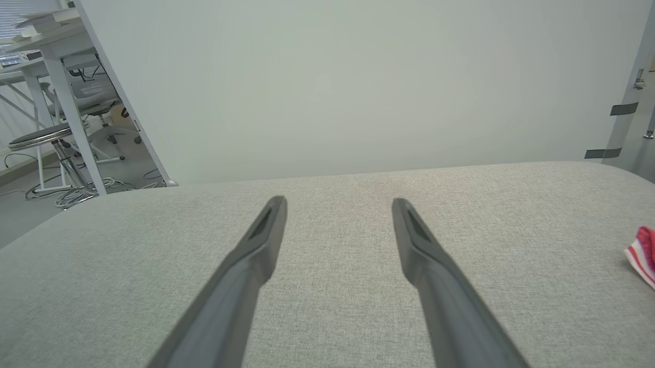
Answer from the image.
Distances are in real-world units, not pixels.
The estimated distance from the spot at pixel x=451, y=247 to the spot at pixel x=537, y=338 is 101 millimetres.
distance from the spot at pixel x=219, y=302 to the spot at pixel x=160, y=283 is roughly 293 millimetres
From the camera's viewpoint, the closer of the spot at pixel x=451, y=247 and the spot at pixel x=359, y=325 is the spot at pixel x=359, y=325.
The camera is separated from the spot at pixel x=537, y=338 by 188 millimetres.
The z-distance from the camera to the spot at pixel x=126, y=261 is 340 millimetres.
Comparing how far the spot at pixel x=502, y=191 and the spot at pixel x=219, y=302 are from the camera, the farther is the spot at pixel x=502, y=191.
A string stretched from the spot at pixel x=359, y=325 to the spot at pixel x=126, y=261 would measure 314 millimetres.
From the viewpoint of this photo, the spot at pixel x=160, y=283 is 295 millimetres away.
